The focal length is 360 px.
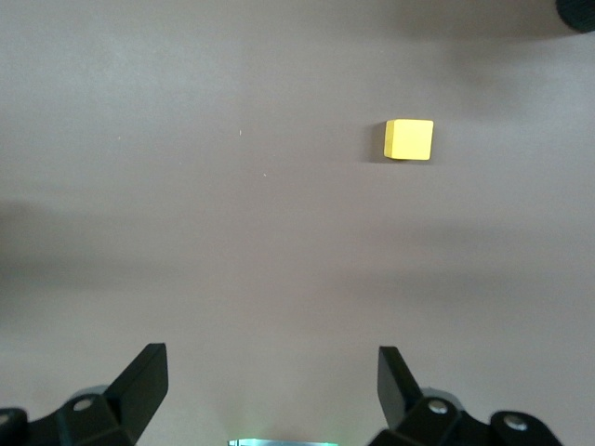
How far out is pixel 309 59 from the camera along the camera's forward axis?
0.482m

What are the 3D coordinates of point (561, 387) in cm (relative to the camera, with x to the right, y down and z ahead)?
(44.4, 27.7, 60.4)

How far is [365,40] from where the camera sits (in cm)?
47.6

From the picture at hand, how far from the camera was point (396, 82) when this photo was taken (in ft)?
1.604

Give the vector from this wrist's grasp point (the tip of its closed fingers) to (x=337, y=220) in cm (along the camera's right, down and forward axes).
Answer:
(6.8, -6.5, 37.3)

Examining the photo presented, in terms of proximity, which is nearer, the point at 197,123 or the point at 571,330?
the point at 197,123

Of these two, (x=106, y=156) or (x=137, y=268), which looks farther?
(x=137, y=268)

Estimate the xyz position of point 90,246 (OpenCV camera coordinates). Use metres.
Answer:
(-0.322, 0.034, 0.550)

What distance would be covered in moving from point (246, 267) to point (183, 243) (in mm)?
102

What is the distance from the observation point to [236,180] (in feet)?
1.716

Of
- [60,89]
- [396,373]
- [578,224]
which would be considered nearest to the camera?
[396,373]

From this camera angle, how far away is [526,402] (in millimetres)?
613

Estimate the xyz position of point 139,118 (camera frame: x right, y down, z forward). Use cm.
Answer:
(-22.4, -14.9, 50.2)

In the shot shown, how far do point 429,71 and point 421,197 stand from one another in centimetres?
17.4

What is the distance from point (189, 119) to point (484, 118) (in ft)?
1.357

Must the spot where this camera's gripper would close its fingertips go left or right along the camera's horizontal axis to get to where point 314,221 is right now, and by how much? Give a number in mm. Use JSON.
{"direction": "right", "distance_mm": 33}

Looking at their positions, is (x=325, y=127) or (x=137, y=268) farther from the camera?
(x=137, y=268)

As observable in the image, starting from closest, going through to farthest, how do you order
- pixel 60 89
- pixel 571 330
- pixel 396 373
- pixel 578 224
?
1. pixel 396 373
2. pixel 60 89
3. pixel 578 224
4. pixel 571 330

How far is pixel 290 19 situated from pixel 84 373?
0.646 metres

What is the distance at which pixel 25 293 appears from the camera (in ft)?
1.870

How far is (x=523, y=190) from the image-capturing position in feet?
1.716

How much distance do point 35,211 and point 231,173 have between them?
30.3 centimetres

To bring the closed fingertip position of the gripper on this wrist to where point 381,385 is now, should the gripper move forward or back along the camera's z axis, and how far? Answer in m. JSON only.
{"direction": "back", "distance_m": 0.024}

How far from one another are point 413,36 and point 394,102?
3.40 inches

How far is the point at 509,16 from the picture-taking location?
46.7 cm

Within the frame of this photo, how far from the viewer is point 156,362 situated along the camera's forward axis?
0.140m

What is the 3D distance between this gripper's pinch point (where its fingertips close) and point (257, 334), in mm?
442
